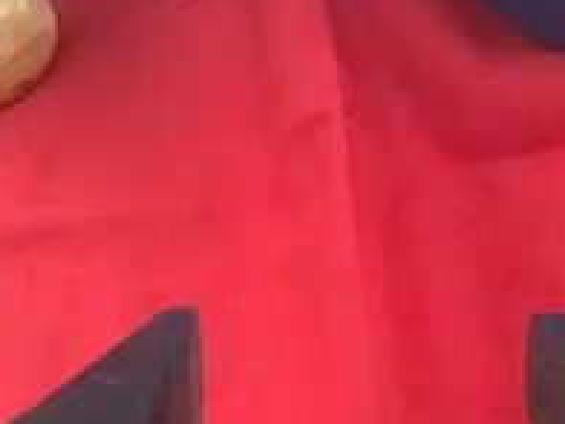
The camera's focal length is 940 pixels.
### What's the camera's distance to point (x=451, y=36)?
It's 10.1 inches away.

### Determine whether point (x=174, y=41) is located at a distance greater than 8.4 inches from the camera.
Yes.

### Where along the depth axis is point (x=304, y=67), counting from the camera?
That's 10.5 inches.

